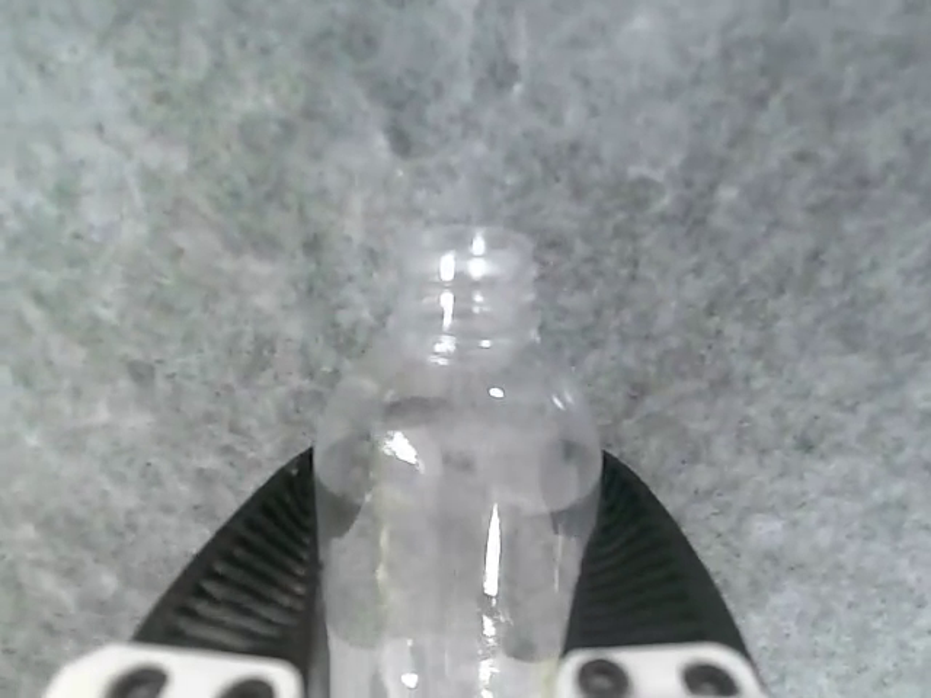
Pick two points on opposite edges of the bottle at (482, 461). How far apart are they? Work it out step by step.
Actual size: about 4.9 cm
Opposite edges: (316, 461), (600, 461)
Size in the image = 600 - 316 = 284 px
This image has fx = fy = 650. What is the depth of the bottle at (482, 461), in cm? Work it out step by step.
Depth = focal length * actual size / size in the image = 650 * 4.9 / 284 = 11.2 cm
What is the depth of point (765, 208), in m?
0.10
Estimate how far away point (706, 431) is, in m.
0.12
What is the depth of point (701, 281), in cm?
10.9
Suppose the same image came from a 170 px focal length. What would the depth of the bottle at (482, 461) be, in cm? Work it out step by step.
Depth = focal length * actual size / size in the image = 170 * 4.9 / 284 = 2.9 cm
